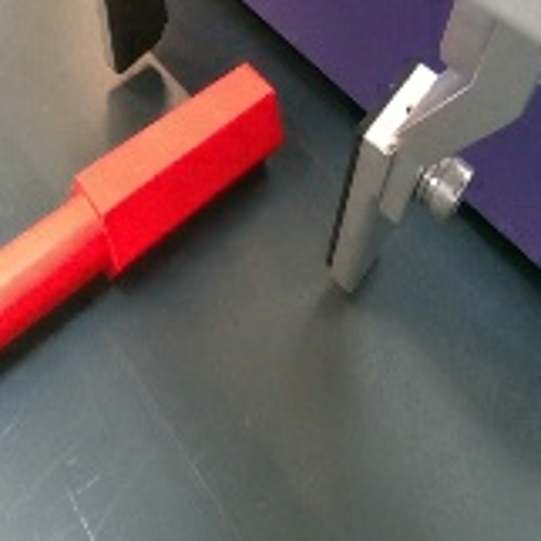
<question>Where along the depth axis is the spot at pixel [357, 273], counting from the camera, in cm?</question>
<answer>13.4 centimetres</answer>
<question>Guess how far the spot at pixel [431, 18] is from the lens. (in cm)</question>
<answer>13.8 centimetres</answer>
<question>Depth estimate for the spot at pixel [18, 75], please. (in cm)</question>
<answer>15.8 centimetres</answer>
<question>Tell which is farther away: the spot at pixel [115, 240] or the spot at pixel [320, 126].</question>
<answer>the spot at pixel [320, 126]</answer>
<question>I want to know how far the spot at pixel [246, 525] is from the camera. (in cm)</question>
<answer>11.0 centimetres</answer>
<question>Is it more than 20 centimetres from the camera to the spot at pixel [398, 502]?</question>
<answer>no</answer>
